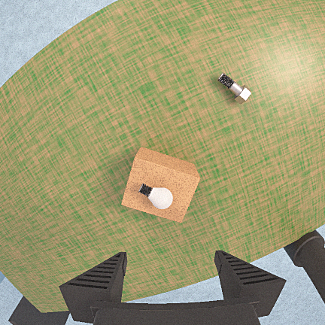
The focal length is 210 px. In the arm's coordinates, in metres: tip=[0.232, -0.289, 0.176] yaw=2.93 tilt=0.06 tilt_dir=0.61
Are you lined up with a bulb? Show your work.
Bulb: pixel (157, 196)
Spot straight below the gripper: (170, 198)
Error right in the image ≈ -0.015 m
Error up in the image ≈ 0.004 m
Image right, in the arm's axes = (cos(yaw), sin(yaw)) = (cos(2.93), sin(2.93)) = (-0.978, 0.210)
Image up, in the arm's axes = (-sin(yaw), cos(yaw)) = (-0.210, -0.978)
Move = error right · image right + error up · image up = -0.015 · (-0.978, 0.210) + 0.004 · (-0.210, -0.978) = (0.014, -0.007) m
Goal = tip + move = (0.232, -0.289) + (0.014, -0.007) = (0.246, -0.296) m
Length of the move = √(0.014² + (-0.007)²) = 0.016 m
Lined up (within 0.02 m)? 0.016 < 0.02, so yes
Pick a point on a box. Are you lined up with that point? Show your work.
Box: pixel (161, 176)
Spot straight below the gripper: (170, 198)
Error right in the image ≈ -0.011 m
Error up in the image ≈ 0.020 m
Image right, in the arm's axes = (cos(yaw), sin(yaw)) = (cos(2.93), sin(2.93)) = (-0.978, 0.210)
Image up, in the arm's axes = (-sin(yaw), cos(yaw)) = (-0.210, -0.978)
Move = error right · image right + error up · image up = -0.011 · (-0.978, 0.210) + 0.020 · (-0.210, -0.978) = (0.007, -0.022) m
Goal = tip + move = (0.232, -0.289) + (0.007, -0.022) = (0.239, -0.311) m
Length of the move = √(0.007² + (-0.022)²) = 0.023 m
Lined up (within 0.02 m)? 0.023 ≥ 0.02, so no
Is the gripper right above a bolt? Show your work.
Bolt: pixel (235, 88)
Spot straight below the gripper: (170, 198)
Error right in the image ≈ 0.092 m
Error up in the image ≈ 0.137 m
Image right, in the arm's axes = (cos(yaw), sin(yaw)) = (cos(2.93), sin(2.93)) = (-0.978, 0.210)
Image up, in the arm's axes = (-sin(yaw), cos(yaw)) = (-0.210, -0.978)
Move = error right · image right + error up · image up = 0.092 · (-0.978, 0.210) + 0.137 · (-0.210, -0.978) = (-0.119, -0.115) m
Goal = tip + move = (0.232, -0.289) + (-0.119, -0.115) = (0.113, -0.404) m
Length of the move = √((-0.119)² + (-0.115)²) = 0.165 m
Lined up (within 0.02 m)? 0.165 ≥ 0.02, so no
